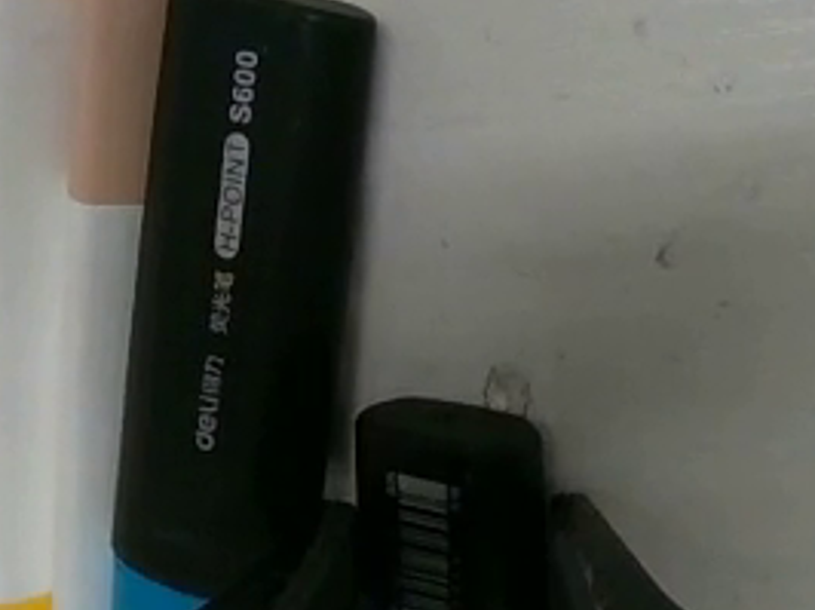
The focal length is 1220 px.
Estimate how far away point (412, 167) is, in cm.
14.2
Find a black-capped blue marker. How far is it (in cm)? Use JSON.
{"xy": [265, 68], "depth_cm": 13.3}
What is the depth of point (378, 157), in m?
0.143
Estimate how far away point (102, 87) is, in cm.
14.5
